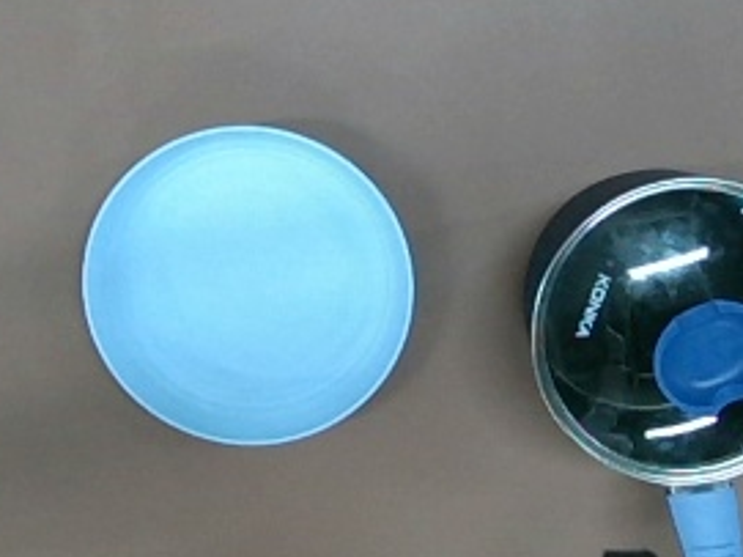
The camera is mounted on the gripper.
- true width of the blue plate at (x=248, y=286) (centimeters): 20.4
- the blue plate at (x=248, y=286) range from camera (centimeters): 65.6
